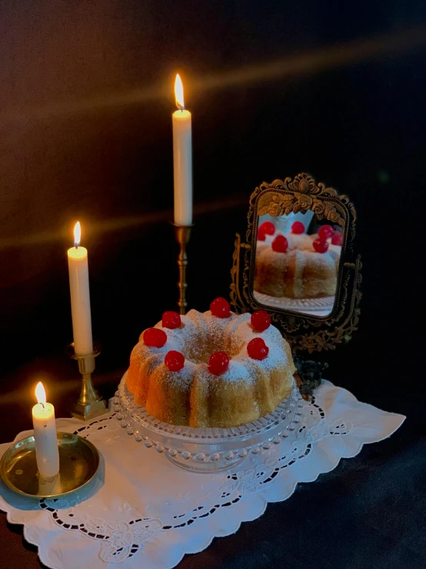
How far back from the lens is the brass candlestick holder at 182,262 in centimeters? Return JSON.
Answer:
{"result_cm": 142}
quick q: point 235,449 under 70 centimetres from the cam? Return JSON.
Answer:
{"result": false}
Is the ornate metal mirror stand at 347,270 out past 200 centimetres from the camera? Return JSON.
Answer:
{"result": false}
Where along the depth axis is the mirror glass, counting from the camera in centimeters? Return JSON.
Answer:
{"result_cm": 139}
what's the real distance the tall white candle at 181,158 to the mirror glass at 297,262
Report lengths in centimeters. Return JSON.
Answer:
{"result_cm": 21}
